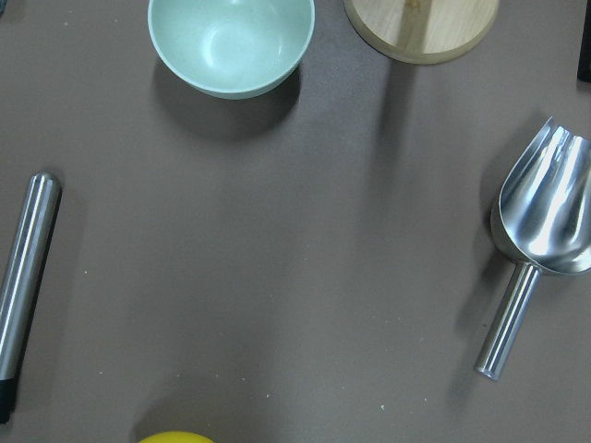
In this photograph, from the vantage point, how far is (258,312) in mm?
368

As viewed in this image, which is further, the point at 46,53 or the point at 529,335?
the point at 46,53

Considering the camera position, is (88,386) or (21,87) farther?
(21,87)

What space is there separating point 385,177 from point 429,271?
0.092 metres

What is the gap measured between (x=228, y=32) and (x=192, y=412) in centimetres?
33.6

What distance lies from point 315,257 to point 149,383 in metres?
0.176

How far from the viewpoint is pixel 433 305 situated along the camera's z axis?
372 millimetres

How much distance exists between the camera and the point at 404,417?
360mm

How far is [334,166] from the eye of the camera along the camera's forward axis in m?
0.386

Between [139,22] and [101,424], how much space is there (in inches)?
14.14

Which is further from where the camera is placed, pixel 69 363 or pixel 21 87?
pixel 21 87

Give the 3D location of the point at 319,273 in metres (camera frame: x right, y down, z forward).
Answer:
(0.020, 0.047, 0.374)

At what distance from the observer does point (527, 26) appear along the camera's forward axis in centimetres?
40.8

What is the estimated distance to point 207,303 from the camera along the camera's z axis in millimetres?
369

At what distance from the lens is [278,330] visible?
14.44 inches

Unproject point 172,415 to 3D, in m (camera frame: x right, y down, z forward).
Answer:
(-0.104, 0.164, 0.356)

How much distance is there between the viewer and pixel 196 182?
0.382 meters

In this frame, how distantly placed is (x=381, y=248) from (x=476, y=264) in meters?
0.085

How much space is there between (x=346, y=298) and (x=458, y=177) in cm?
14.9

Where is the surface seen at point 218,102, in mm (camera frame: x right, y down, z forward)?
(-72, -108, 393)

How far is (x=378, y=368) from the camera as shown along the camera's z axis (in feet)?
1.195
